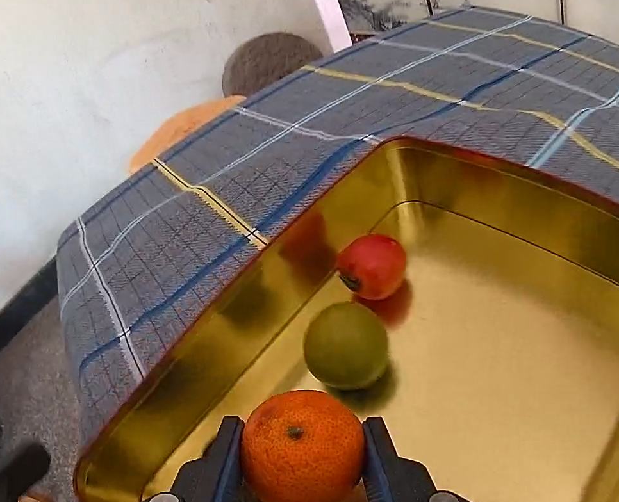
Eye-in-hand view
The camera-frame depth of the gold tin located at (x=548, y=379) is 14 centimetres.
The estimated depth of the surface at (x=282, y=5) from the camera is 145 centimetres.
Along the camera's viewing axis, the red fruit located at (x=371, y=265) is 18 centimetres out.
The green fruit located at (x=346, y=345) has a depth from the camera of 15 centimetres.
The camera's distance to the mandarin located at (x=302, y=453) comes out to 9 centimetres.
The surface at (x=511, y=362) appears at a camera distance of 15 centimetres.
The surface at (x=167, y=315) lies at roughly 23 centimetres from the camera.
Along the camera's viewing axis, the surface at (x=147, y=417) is 15 centimetres out.
